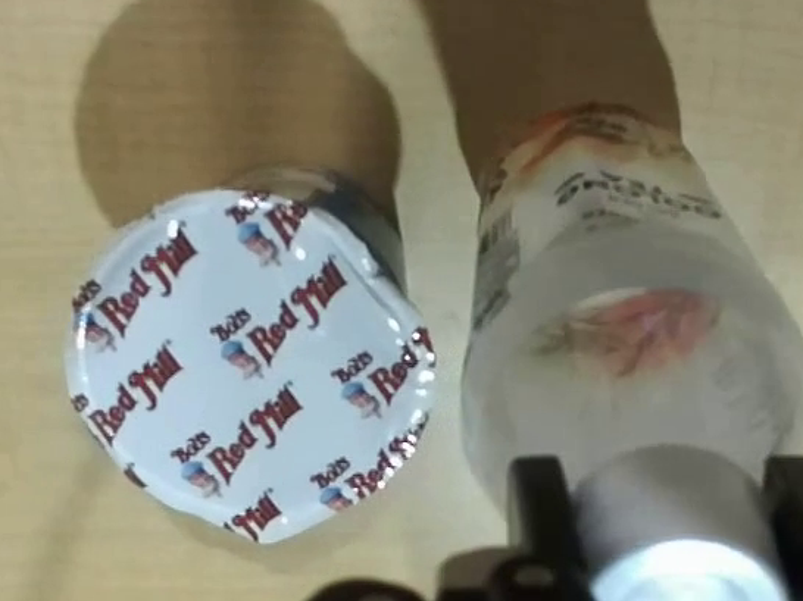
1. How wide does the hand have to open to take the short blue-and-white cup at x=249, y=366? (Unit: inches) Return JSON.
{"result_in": 3.8}
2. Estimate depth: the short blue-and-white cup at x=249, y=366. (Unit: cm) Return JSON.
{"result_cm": 28.5}
